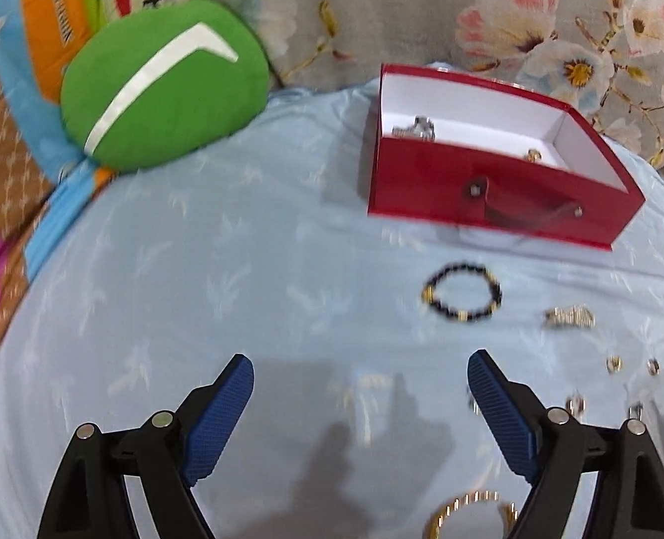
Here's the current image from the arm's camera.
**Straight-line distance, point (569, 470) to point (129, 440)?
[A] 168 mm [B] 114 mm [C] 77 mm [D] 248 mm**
B

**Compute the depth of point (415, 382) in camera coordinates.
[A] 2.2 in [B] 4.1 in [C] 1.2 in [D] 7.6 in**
D

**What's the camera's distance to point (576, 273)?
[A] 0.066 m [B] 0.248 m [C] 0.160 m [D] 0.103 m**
B

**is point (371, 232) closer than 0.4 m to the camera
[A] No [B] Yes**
B

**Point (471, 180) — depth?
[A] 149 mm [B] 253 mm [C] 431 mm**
B

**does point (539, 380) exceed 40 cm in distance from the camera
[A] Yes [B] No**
B

